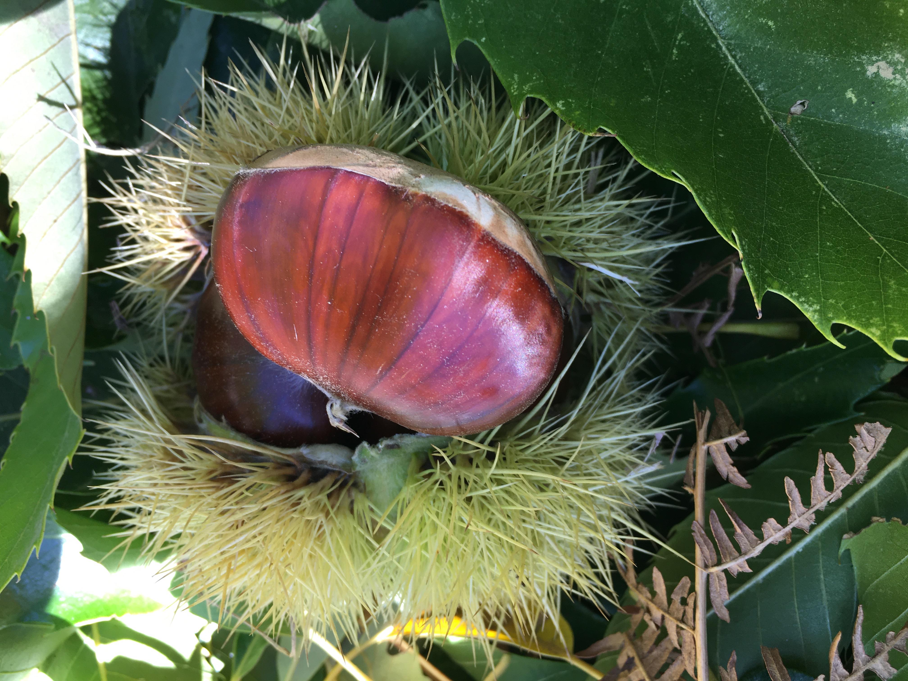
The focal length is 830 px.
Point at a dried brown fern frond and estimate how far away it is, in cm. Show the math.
Position in the image: (773, 527)
Edges: (707, 572), (891, 429)
Size in the image = sqrt((891 - 707)^2 + (572 - 429)^2) = 233 px
Actual size: about 2.7 cm
Depth = focal length * actual size / size in the image = 830 * 2.7 / 233 = 9.6 cm
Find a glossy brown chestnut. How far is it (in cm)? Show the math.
Position in the image: (389, 287)
Edges: (222, 200), (552, 371)
Size in the image = sqrt((552 - 222)^2 + (371 - 200)^2) = 372 px
Actual size: about 3.5 cm
Depth = focal length * actual size / size in the image = 830 * 3.5 / 372 = 7.8 cm
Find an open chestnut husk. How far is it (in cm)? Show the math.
Position in the image: (424, 501)
Edges: (383, 619), (388, 93)
Size in the image = sqrt((388 - 383)^2 + (619 - 93)^2) = 526 px
Actual size: about 6.2 cm
Depth = focal length * actual size / size in the image = 830 * 6.2 / 526 = 9.8 cm
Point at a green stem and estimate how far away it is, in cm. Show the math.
Position in the image: (745, 329)
Edges: (657, 329), (800, 329)
Size in the image = 800 - 657 = 143 px
Actual size: about 2.1 cm
Depth = focal length * actual size / size in the image = 830 * 2.1 / 143 = 12.2 cm
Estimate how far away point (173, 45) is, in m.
0.117
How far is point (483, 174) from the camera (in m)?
0.093
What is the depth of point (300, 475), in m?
0.098
